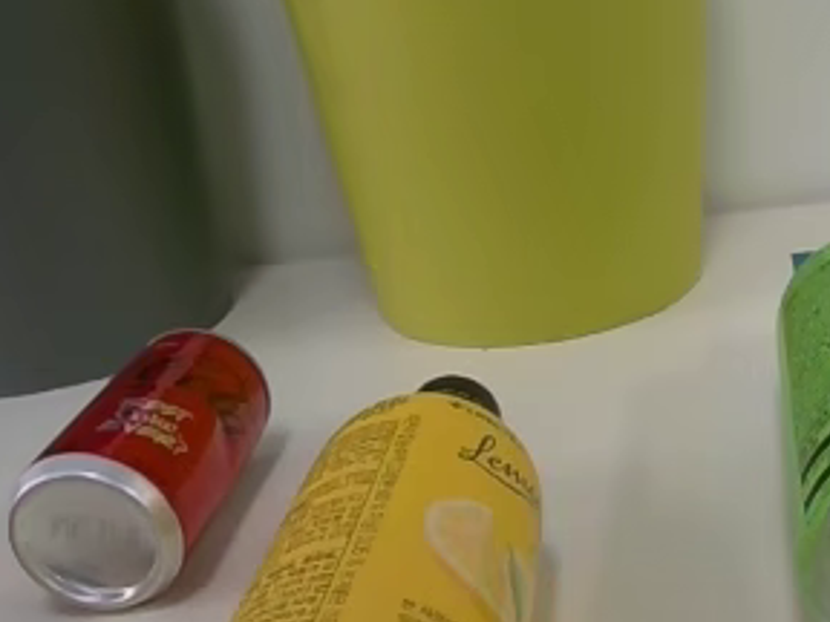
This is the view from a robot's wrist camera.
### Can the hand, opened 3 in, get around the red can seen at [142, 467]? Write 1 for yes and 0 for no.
1

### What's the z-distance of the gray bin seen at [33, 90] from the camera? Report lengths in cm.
approximately 46.3 cm

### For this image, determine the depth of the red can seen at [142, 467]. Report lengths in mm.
approximately 329 mm

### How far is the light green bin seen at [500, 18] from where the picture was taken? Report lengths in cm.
approximately 42.6 cm

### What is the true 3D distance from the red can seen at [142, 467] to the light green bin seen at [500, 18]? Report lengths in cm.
approximately 21.8 cm

